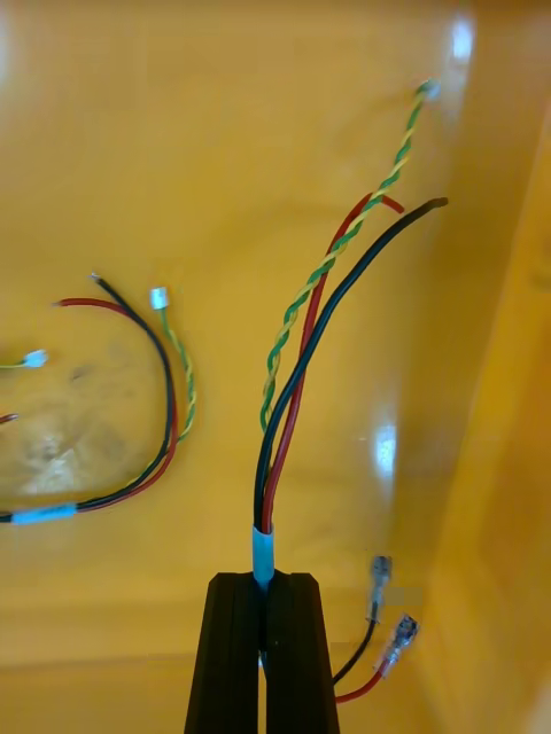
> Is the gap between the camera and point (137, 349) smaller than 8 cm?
No
